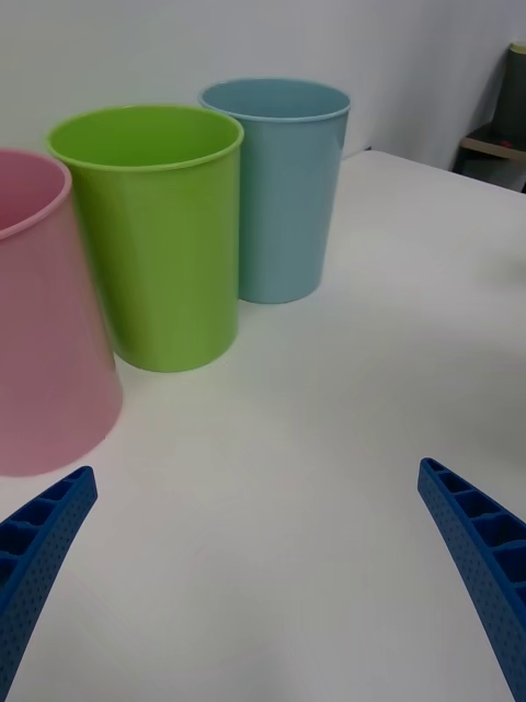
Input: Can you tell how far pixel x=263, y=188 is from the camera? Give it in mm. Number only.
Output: 442
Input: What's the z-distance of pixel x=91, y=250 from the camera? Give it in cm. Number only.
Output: 38
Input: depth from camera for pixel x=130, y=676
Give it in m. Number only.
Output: 0.27
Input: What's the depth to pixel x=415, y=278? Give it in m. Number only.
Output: 0.61
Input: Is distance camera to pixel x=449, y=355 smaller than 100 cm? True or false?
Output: true
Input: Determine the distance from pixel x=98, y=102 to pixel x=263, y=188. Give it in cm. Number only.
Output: 22
